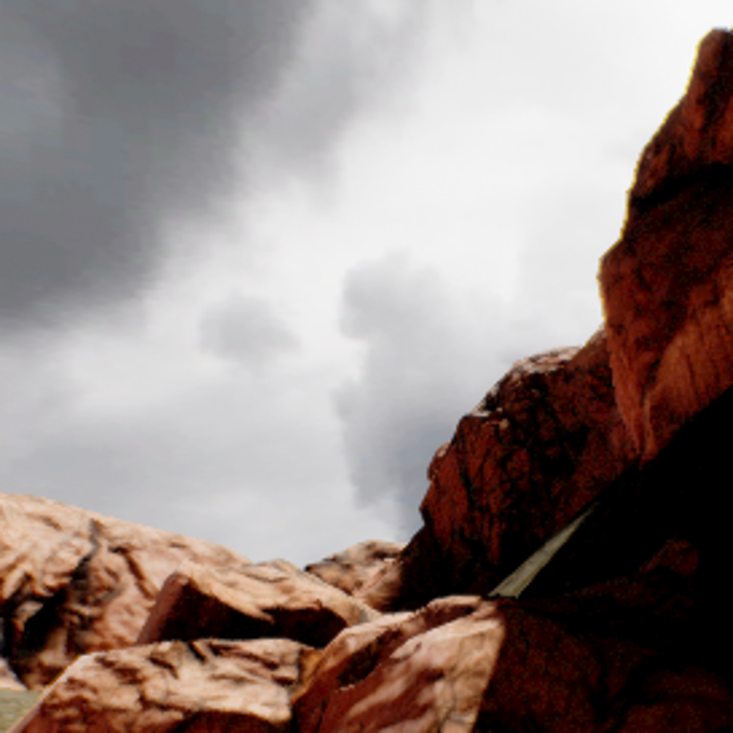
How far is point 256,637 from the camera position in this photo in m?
20.9

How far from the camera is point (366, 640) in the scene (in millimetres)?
16825

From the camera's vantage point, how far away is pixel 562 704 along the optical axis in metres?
11.6

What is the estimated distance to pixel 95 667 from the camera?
59.6ft

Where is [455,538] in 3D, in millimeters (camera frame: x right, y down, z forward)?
(4695, 9221, 43933)

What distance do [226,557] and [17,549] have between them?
18.7 m

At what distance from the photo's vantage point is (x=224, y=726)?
16.1 metres

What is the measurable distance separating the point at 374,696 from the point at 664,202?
17.0 m

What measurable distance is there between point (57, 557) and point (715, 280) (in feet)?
177

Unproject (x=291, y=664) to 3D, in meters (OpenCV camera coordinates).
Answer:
(-1.66, 6.71, 18.48)

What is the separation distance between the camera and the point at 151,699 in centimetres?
1698

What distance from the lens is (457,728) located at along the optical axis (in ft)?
37.9

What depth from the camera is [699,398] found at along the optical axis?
21205 mm

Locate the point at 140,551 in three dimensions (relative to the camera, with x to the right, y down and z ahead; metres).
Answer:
(-17.81, 15.19, 68.37)

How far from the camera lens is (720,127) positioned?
22269mm

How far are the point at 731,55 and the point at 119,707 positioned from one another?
21.4 metres
